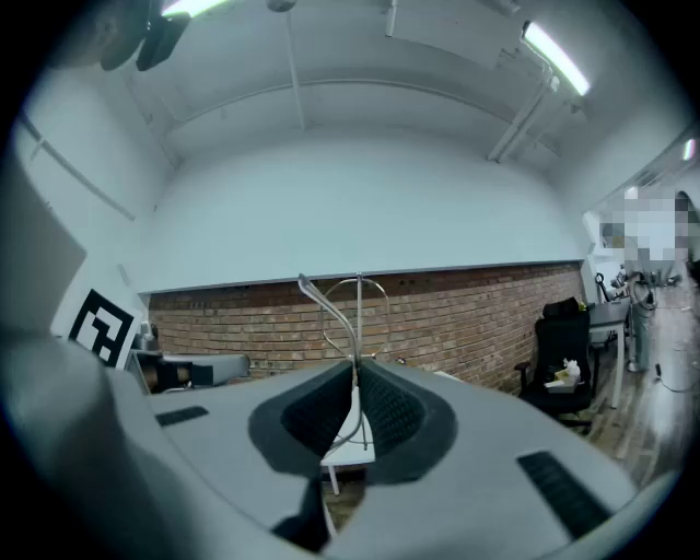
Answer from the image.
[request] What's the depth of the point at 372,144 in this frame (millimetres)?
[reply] 1306
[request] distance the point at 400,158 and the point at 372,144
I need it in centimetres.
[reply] 30.4
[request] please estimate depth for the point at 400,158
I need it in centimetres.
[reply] 127.6
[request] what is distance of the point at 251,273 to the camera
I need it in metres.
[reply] 0.920
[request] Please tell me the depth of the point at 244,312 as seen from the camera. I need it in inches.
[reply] 39.0
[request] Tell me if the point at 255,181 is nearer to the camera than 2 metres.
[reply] Yes
